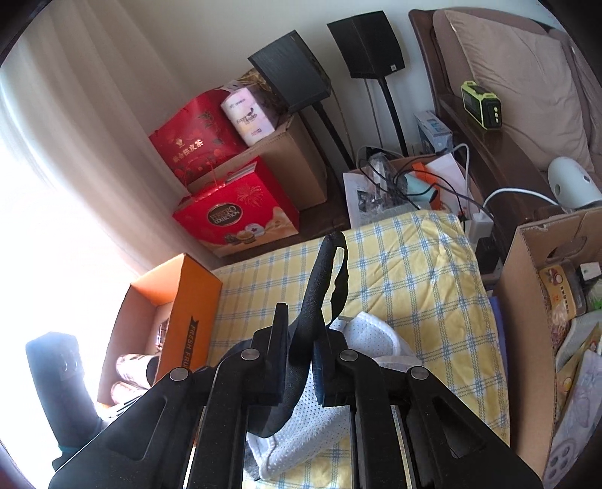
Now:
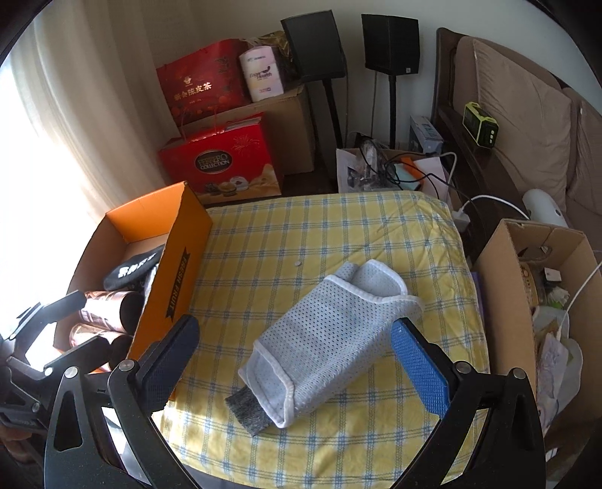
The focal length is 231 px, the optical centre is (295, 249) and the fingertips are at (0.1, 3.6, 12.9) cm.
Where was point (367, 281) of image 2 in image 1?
[356, 339]
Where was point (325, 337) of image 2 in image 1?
[309, 401]
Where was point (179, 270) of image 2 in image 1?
[188, 338]
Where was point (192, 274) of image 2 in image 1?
[204, 338]
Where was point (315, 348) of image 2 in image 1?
[300, 411]
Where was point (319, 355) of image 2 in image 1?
[302, 418]
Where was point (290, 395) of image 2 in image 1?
[267, 455]
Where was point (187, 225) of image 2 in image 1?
[191, 294]
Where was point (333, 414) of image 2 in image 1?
[326, 467]
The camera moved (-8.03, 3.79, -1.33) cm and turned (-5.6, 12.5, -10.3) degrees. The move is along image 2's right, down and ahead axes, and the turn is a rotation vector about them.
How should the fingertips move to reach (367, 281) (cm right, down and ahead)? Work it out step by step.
Match in image 1: (356, 339)
Lens distortion: small
Corrected for the turn = (356, 339) rotated by (5.6, -12.5, 10.3) degrees = (289, 316)
Disparity in x = 289 − 367 = -78 px
Pixels from centre = 289 − 295 = -6 px
Depth = (focal length × move right − pixels from centre × move ahead) / disparity = (231 × (-8.03) − (-6) × (-1.33)) / (-78) = (-1854.93 − 7.98) / (-78) = -1862.91 / (-78) = 23.9 cm
Right of the camera ≈ 7.7 cm
Down from the camera ≈ 3.4 cm
Offset = (right, down, depth) − fingertips = (7.7, 3.4, 23.9) − (0.1, 3.6, 12.9) = (7.6, -0.2, 11.0) cm
Between the fingers? no
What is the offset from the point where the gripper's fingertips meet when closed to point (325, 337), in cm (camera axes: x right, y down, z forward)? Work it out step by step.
Match in image 1: (309, 401)
Lens distortion: large, but it has little effect on this depth
Corrected for the turn = (309, 401) rotated by (5.6, -12.5, 10.3) degrees = (234, 369)
Disparity in x = 234 − 325 = -91 px
Pixels from centre = 234 − 295 = -61 px
Depth = (focal length × move right − pixels from centre × move ahead) / disparity = (231 × (-8.03) − (-61) × (-1.33)) / (-91) = (-1854.93 − 81.13) / (-91) = -1936.06 / (-91) = 21.3 cm
Right of the camera ≈ 2.9 cm
Down from the camera ≈ 8.5 cm
Offset = (right, down, depth) − fingertips = (2.9, 8.5, 21.3) − (0.1, 3.6, 12.9) = (2.8, 4.9, 8.4) cm
Between the fingers? no
